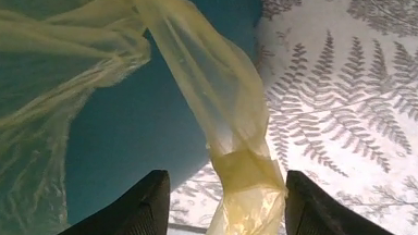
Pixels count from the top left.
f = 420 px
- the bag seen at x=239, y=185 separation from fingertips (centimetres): 0.6
